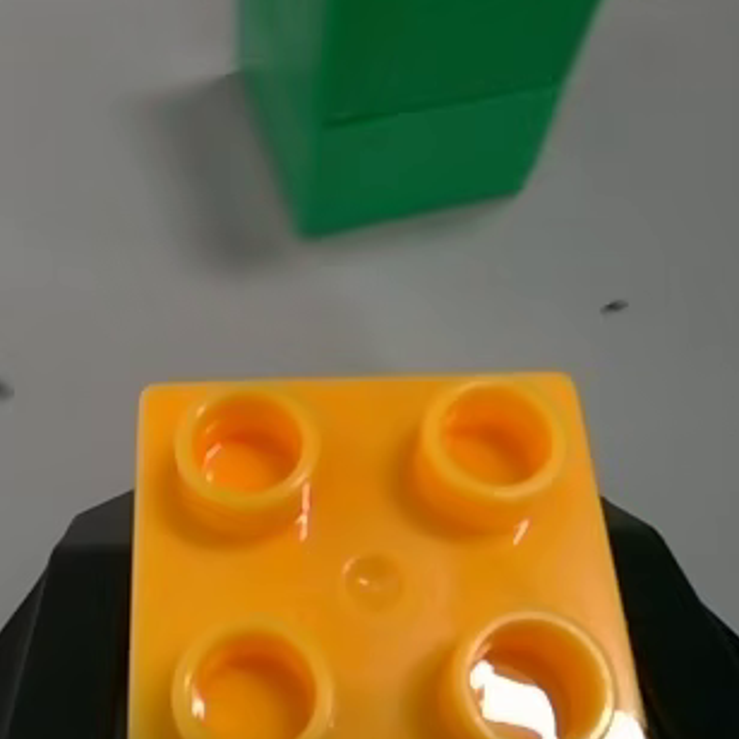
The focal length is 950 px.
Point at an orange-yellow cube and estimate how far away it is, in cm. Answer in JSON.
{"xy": [385, 663], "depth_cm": 6.5}
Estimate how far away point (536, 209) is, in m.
0.126
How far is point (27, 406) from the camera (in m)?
0.113
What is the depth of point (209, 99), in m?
0.136
